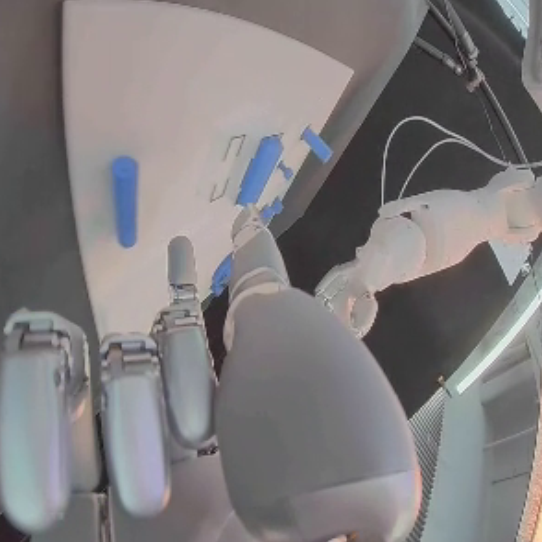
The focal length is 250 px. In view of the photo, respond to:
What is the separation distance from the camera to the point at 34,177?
0.247ft

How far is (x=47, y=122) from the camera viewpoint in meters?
0.069

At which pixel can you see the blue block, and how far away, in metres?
(126, 200), 0.115 metres

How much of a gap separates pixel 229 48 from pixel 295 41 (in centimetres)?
7.7

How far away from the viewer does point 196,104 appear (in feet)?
0.448

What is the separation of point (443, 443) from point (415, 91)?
2.061 meters

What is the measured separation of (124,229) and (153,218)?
4.5 centimetres

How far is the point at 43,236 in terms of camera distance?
9.6 cm

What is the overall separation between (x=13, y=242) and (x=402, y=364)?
1396 mm

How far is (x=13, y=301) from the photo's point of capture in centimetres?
9.3

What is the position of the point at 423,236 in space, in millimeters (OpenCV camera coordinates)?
(245, -48, 370)

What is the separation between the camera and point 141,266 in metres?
0.196

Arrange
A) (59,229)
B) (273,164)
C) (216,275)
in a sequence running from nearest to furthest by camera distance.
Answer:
(59,229) → (273,164) → (216,275)

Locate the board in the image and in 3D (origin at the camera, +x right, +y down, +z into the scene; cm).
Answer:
[170, 67], at (-4.6, -8.2, 10.4)

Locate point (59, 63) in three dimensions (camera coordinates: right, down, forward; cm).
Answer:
(-7.4, -6.5, 6.1)

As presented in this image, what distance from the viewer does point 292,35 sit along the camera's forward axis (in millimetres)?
167

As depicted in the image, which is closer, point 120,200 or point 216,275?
point 120,200

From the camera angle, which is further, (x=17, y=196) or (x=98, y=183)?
(x=98, y=183)

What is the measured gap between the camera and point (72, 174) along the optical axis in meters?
0.091
